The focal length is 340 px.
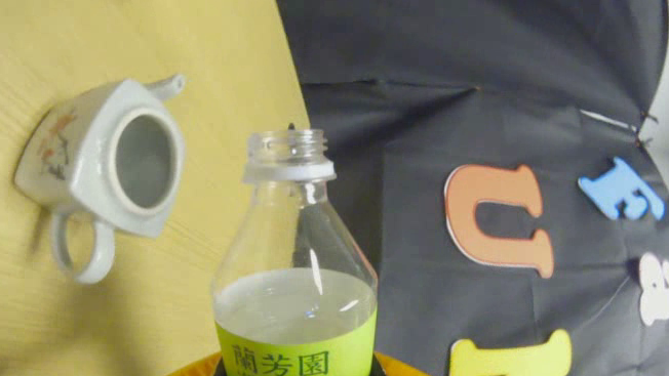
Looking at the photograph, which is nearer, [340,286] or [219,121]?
[340,286]

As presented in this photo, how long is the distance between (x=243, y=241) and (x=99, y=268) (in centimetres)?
7.8

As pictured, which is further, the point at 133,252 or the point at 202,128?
the point at 202,128

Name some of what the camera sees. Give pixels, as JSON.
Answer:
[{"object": "water bottle", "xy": [294, 318]}]

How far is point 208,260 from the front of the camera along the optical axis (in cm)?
32.9

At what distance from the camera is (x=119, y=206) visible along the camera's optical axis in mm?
127

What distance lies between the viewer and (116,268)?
0.630 feet

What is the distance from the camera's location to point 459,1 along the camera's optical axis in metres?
0.798

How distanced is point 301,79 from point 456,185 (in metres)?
0.639

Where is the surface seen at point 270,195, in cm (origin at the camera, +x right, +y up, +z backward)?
(-2.0, -0.2, -10.3)

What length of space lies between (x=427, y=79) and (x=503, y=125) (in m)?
0.310

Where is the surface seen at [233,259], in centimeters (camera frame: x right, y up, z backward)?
(-3.3, -2.6, -10.1)

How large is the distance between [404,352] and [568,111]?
1.212 metres

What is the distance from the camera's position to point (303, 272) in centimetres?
9.5

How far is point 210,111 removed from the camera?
1.149 feet

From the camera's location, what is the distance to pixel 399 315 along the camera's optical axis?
0.595 metres

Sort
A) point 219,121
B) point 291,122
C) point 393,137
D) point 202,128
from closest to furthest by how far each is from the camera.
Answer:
point 202,128, point 219,121, point 291,122, point 393,137

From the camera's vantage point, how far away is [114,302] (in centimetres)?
18.5
